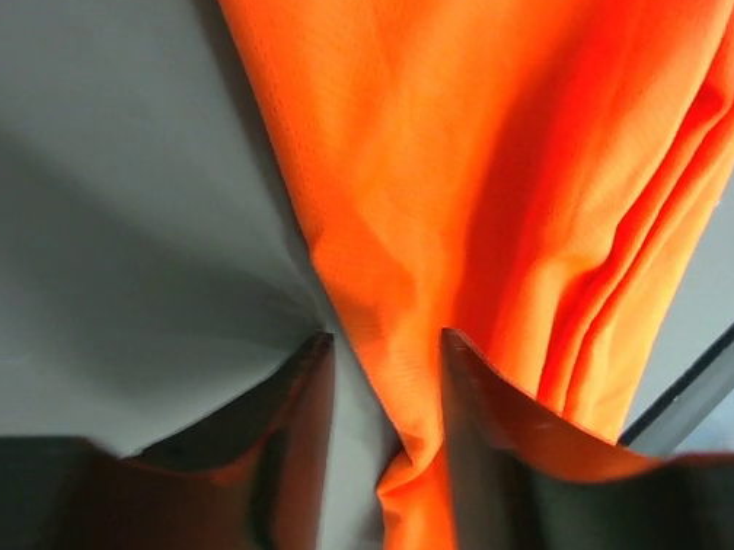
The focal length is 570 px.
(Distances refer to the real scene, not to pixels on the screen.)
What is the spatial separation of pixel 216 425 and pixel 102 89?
0.053m

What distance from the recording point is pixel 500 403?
3.68 inches

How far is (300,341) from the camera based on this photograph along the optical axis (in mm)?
145

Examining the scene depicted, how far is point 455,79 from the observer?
121 millimetres

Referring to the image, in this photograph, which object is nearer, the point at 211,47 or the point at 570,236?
the point at 211,47

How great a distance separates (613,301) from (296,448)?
13.0 centimetres

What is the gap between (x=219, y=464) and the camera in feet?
0.216

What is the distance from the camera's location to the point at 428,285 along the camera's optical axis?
155mm

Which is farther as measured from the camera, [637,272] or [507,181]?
[637,272]

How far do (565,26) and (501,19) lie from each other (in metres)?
0.016

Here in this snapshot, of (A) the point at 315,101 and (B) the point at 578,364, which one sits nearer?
(A) the point at 315,101

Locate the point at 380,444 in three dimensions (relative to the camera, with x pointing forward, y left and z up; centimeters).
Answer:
(20.4, -0.5, -6.1)

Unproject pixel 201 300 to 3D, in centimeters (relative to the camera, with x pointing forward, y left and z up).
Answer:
(11.9, 3.4, -0.5)

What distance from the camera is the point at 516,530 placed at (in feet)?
0.202

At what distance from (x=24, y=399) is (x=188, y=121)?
6.2 centimetres

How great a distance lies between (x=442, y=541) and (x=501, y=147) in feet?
0.594

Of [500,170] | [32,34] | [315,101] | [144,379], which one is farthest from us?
[500,170]

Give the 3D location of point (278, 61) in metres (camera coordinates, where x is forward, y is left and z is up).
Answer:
(0.095, 0.015, 0.036)

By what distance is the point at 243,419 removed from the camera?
0.088 metres

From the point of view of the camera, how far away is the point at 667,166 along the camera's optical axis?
0.145 meters

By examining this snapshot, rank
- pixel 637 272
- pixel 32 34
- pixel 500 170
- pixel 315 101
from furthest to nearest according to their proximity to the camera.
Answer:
pixel 637 272 > pixel 500 170 > pixel 315 101 > pixel 32 34

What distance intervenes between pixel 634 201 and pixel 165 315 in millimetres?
121

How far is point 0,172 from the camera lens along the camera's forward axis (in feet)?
0.276
